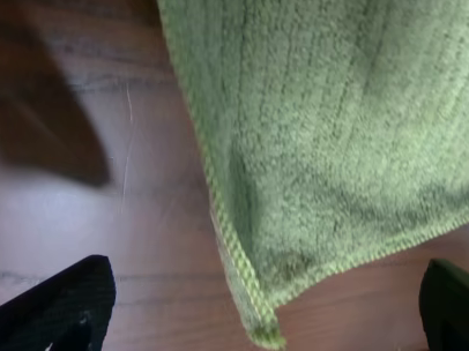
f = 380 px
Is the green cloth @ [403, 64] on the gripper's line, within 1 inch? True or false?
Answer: false
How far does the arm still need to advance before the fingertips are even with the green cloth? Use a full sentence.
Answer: The fingertips would draw even with the green cloth after a forward move of 2.2 inches.
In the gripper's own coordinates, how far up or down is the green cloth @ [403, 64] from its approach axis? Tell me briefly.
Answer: It's 1.6 inches up.
